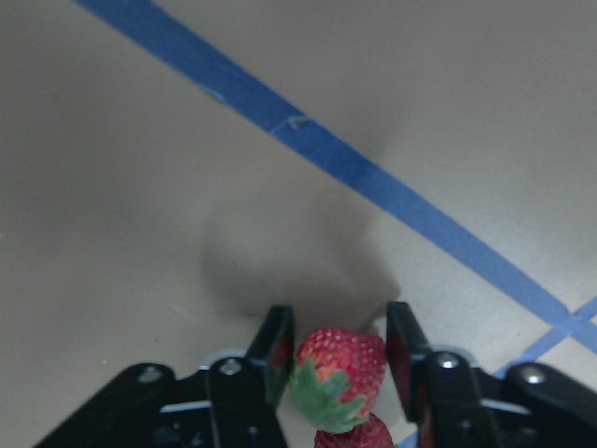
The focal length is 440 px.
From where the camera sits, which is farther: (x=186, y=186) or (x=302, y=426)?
(x=302, y=426)

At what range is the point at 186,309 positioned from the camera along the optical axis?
0.473 ft

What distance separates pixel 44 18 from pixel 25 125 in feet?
0.087

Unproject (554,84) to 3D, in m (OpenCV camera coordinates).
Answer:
(0.067, -0.037, 0.116)

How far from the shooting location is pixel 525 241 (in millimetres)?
145

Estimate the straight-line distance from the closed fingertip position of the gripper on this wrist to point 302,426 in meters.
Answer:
0.056

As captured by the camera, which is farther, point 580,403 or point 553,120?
point 553,120

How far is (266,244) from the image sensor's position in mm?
134

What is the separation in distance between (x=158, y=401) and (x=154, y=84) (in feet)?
0.242

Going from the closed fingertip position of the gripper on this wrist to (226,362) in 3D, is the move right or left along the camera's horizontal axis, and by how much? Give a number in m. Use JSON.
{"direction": "left", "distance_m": 0.032}

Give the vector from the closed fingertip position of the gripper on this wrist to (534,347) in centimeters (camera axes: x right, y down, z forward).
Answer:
(8.1, 1.2, 1.7)

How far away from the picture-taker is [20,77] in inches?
3.97

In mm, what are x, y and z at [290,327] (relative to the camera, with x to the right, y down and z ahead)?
(-5, 34, 142)

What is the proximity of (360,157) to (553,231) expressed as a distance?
0.073 metres

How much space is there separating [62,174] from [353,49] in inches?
3.19

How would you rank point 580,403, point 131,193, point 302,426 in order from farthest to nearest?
point 302,426 > point 131,193 > point 580,403

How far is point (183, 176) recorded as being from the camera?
11.9 cm

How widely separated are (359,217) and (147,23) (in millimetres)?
76

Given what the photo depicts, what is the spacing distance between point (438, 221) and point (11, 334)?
0.467 ft

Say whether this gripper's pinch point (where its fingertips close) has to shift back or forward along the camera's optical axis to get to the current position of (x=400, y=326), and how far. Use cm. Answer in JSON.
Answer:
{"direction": "back", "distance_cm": 2.6}

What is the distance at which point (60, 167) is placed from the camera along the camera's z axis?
0.372ft

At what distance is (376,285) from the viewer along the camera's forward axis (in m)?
0.148

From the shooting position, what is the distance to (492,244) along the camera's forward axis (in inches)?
5.67

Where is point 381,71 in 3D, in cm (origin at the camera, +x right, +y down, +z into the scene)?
(1.9, -3.8, 10.9)

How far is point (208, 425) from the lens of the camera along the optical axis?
99 millimetres

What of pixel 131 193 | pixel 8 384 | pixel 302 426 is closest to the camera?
pixel 131 193

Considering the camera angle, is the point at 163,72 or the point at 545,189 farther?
the point at 545,189
